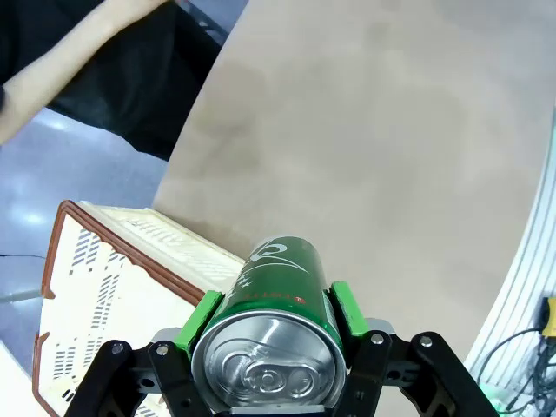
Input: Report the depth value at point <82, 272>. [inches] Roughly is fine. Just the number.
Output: 17
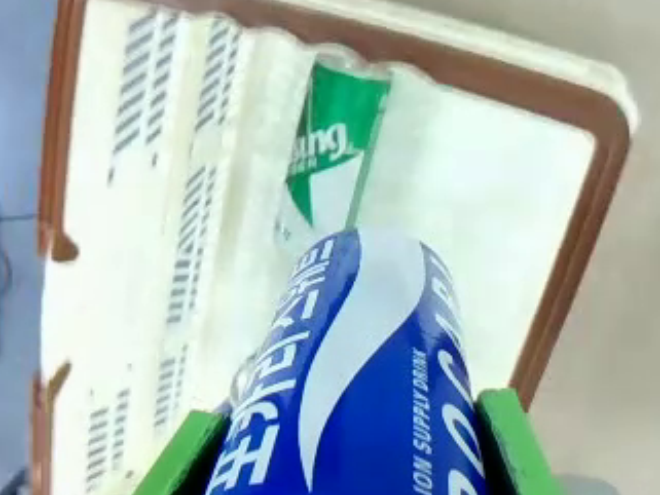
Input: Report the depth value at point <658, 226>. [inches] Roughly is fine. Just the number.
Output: 17
